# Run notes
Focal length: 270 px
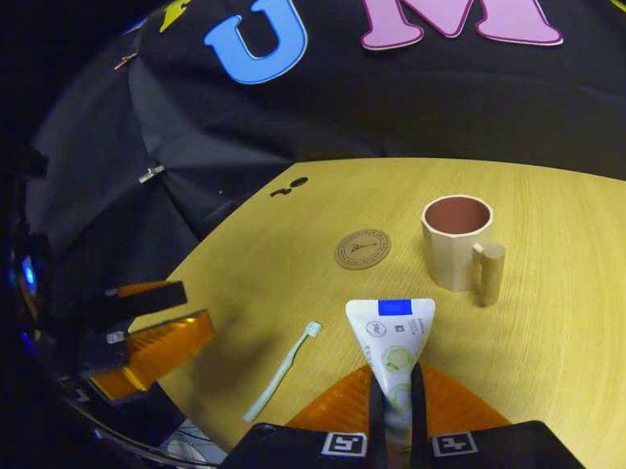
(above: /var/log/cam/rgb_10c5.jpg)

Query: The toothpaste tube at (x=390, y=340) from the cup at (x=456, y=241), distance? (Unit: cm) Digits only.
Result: 14.5
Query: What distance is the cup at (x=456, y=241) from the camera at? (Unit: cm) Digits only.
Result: 21.5
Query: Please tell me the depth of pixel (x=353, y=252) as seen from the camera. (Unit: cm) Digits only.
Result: 40.3
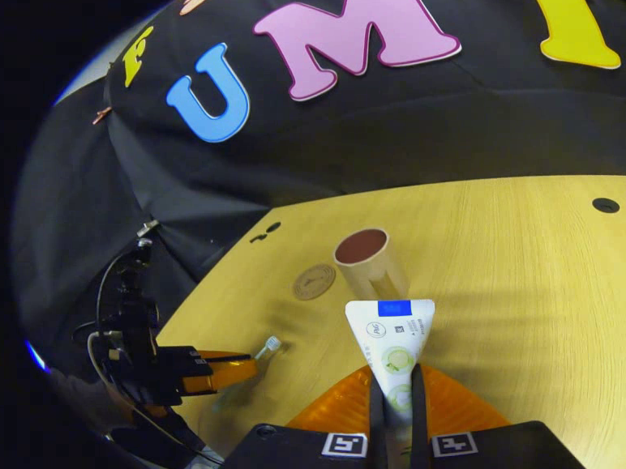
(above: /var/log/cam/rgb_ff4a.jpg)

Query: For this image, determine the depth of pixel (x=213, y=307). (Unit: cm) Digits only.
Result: 60.3
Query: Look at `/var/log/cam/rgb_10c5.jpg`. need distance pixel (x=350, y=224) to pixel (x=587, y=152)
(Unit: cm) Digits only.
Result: 52.5
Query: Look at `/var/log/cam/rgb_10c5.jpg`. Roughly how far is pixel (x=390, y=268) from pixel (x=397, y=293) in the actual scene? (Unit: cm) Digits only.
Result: 5.1
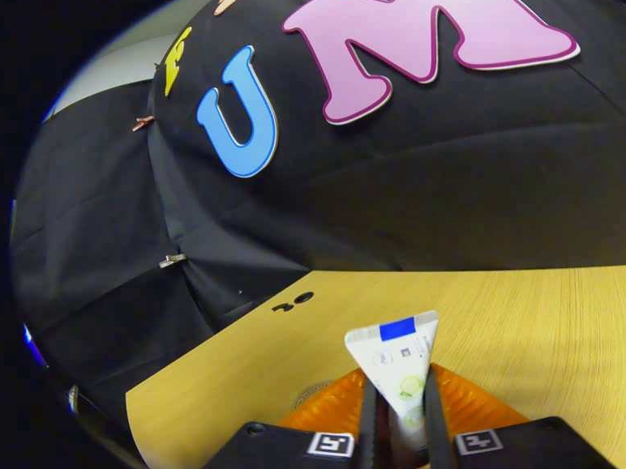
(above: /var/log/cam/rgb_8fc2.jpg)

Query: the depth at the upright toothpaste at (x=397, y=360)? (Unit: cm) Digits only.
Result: 10.1
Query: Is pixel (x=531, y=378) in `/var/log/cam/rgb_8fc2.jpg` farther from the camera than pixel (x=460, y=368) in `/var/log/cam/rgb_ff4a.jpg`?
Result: No.
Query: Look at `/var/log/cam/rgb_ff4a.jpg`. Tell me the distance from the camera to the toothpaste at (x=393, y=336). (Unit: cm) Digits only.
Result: 11.8
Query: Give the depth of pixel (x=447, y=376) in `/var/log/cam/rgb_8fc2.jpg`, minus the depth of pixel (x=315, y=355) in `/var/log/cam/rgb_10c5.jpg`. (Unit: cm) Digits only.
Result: -18.0
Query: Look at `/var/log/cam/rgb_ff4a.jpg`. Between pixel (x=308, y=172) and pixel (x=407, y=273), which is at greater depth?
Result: pixel (x=308, y=172)
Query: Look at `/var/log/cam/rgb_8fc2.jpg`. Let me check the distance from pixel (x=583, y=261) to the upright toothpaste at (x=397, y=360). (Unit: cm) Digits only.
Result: 35.3
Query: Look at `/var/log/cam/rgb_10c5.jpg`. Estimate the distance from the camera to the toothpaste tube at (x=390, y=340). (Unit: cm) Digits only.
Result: 12.0
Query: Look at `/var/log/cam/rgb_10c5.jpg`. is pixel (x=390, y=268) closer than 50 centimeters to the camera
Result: Yes.
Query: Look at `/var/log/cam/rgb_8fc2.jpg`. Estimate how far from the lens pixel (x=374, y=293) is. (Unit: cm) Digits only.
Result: 48.9
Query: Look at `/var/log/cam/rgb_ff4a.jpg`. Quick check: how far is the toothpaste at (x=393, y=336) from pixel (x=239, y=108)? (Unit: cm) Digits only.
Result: 68.1
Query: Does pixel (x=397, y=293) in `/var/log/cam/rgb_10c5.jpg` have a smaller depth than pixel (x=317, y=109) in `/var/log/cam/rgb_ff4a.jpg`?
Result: Yes.
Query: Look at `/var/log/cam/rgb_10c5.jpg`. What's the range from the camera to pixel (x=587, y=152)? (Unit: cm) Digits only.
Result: 27.3
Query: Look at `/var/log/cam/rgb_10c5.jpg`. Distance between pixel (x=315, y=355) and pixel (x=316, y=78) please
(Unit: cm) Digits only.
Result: 59.4
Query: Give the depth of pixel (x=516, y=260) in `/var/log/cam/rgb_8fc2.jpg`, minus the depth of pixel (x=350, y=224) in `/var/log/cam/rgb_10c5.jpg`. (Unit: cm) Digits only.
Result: -16.6
